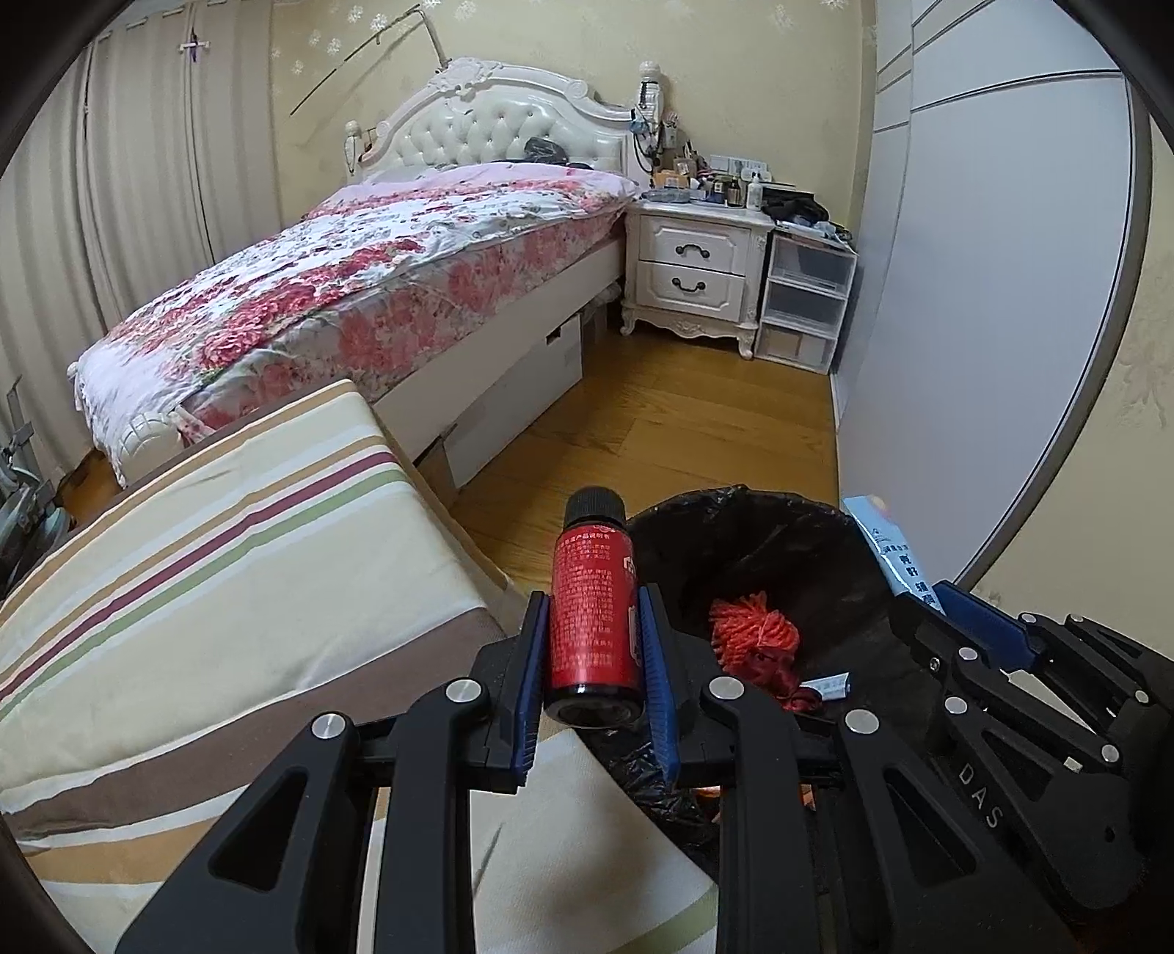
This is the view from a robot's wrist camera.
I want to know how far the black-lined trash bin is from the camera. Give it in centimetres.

31.7 cm

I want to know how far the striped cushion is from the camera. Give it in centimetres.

19.0 cm

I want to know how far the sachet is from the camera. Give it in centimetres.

15.2 cm

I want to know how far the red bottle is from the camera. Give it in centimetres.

10.6 cm

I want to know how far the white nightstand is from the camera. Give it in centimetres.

148.3 cm

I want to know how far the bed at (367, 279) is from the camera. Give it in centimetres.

61.5 cm

